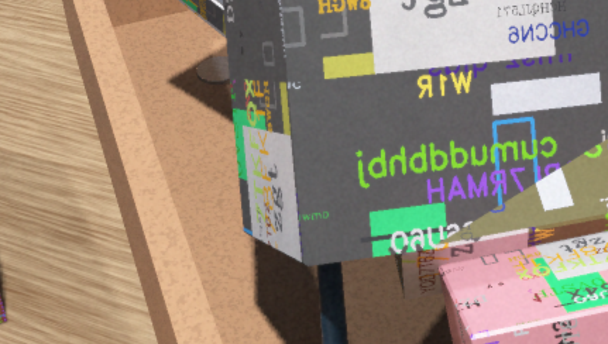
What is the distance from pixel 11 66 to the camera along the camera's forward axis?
56.4 centimetres

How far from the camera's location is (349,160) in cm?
33.0

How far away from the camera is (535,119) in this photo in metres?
0.345

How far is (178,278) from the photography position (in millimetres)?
333

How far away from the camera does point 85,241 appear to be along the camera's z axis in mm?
463

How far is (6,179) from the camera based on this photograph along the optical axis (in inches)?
19.55

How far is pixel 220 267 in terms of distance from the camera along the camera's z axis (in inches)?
17.44
